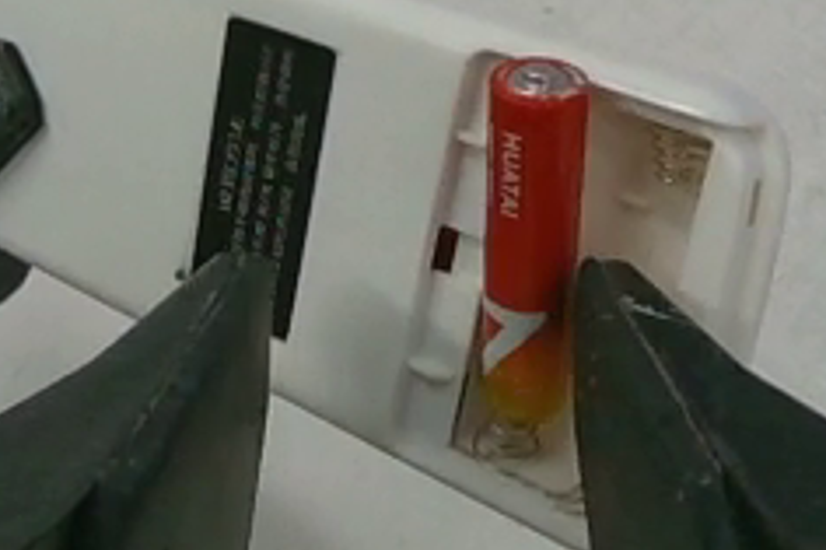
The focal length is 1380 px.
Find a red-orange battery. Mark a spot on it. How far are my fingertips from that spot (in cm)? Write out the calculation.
Where the fingertips would meet: at (417, 292), depth ≈ 14.9 cm
Red-orange battery: at (540, 96), depth ≈ 13.9 cm
Ahead = object depth - fingertip depth = 13.9 - 14.9 = -1.0 cm
Right of the fingertips ≈ 1.3 cm
Down from the fingertips ≈ -2.1 cm
Straight-line distance = √(ahead² + right² + down²) = √((-1.0)² + 1.3² + (-2.1)²) = 2.7 cm
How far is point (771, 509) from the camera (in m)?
0.080
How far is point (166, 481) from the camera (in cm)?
9.2
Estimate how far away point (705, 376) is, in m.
0.106
